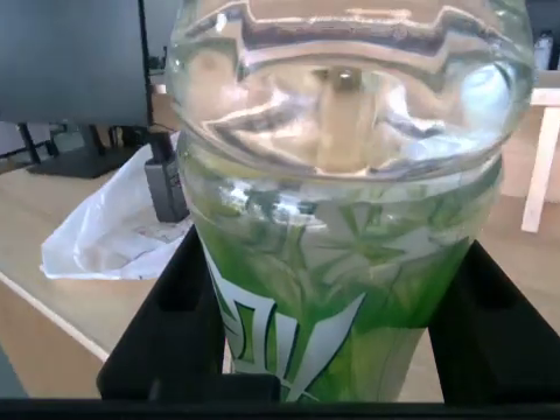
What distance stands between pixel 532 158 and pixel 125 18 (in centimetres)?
75.2

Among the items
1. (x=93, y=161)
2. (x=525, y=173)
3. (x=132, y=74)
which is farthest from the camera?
(x=93, y=161)

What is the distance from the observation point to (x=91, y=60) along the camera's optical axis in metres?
0.822

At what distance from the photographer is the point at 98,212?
54.6 centimetres

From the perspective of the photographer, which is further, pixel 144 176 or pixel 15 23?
pixel 15 23

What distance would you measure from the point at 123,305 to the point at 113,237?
158mm

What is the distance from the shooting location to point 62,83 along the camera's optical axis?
0.894 metres

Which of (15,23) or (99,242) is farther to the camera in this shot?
(15,23)

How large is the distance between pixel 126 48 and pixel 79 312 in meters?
0.559

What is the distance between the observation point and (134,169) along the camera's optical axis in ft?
1.922

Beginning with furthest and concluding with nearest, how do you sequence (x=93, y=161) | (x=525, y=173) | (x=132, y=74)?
(x=93, y=161) > (x=132, y=74) > (x=525, y=173)

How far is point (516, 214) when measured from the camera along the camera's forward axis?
1.602 feet

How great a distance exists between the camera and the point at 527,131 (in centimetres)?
48.9

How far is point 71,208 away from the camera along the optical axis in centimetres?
70.6

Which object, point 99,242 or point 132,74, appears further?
point 132,74

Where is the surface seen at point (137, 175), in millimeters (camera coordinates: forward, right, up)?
(590, -217, 52)

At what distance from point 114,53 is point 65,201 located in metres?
0.313

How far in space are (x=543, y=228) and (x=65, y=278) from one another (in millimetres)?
574

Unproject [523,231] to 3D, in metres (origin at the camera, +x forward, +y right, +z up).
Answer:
(0.450, 0.295, -0.026)

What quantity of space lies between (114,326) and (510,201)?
52.0 cm

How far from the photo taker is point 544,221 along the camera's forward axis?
46.0 centimetres

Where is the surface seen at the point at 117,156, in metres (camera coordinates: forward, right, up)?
(0.936, -0.393, 0.128)

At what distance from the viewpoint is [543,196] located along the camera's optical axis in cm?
41.9
